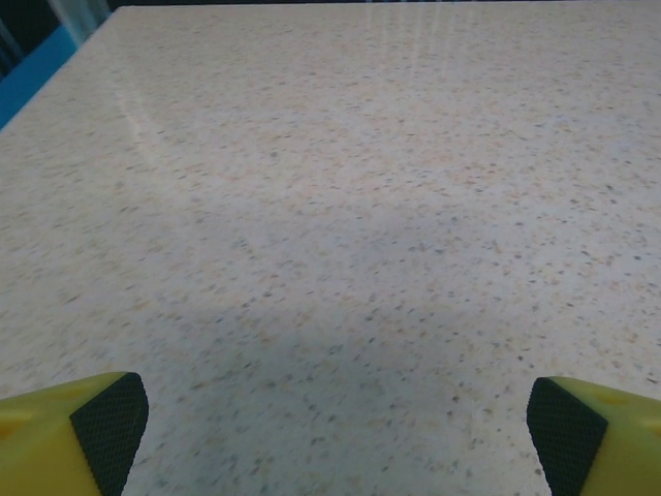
> For this image, determine the depth of the spot at (194, 73). (in inches)
13.7
> Along the viewing direction, how far away is the spot at (307, 413) in inches?
6.7
> As seen in the photo, which lies farther from the camera: the spot at (207, 86) or the spot at (494, 128)?
spot at (207, 86)
> How far away from the viewer does the spot at (401, 64) sit in inches?
13.3
> Measure how far the spot at (401, 64) and the spot at (207, 86) are from each other. (in inches)
6.5
> From the camera, how far is the spot at (608, 413) in inches?
2.7
